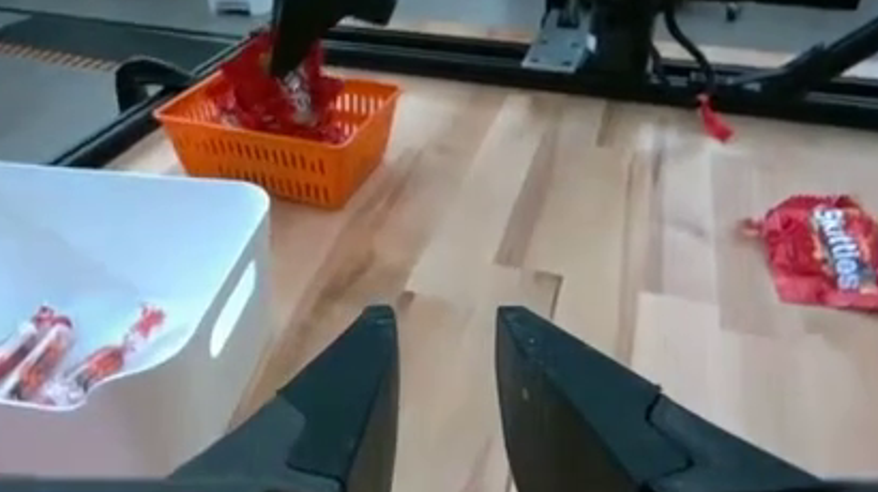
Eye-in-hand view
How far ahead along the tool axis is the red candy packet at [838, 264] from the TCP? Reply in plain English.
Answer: For the fingertips to be even with the red candy packet at [838, 264], the arm must advance 27.2 cm.
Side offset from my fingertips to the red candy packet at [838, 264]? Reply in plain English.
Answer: To line the gripper up with the red candy packet at [838, 264], it needs to move 25.4 cm right.
